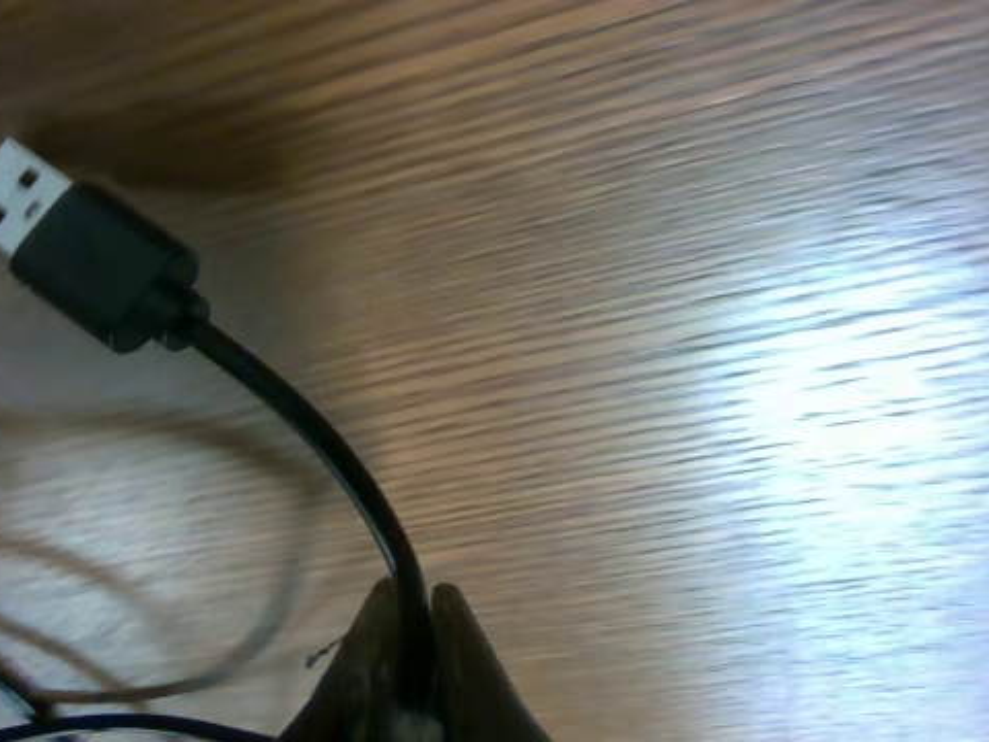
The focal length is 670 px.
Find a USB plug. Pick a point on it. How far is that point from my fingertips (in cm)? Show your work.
Where the fingertips would meet: at (423, 614), depth ~ 9.5 cm
USB plug: at (97, 260), depth ~ 7.9 cm
Forward = object depth - fingertip depth = 7.9 - 9.5 = -1.6 cm
Right of the fingertips ~ -3.9 cm
Down from the fingertips ~ -4.8 cm
Distance = sqrt(forward**2 + right**2 + down**2) = sqrt((-1.6)**2 + (-3.9)**2 + (-4.8)**2) = 6.4 cm
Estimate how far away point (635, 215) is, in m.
0.089
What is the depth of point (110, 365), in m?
0.104
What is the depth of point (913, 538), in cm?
11.1
